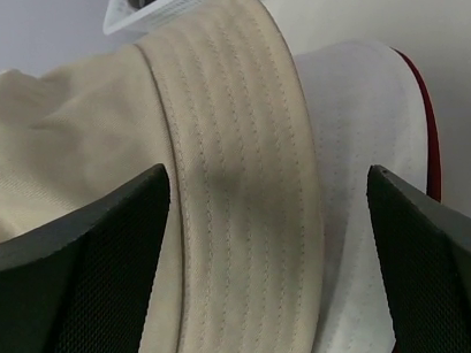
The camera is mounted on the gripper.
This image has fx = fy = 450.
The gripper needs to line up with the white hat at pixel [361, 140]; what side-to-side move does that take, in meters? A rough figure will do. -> Right by 0.04 m.
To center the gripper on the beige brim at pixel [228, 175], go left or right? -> Left.
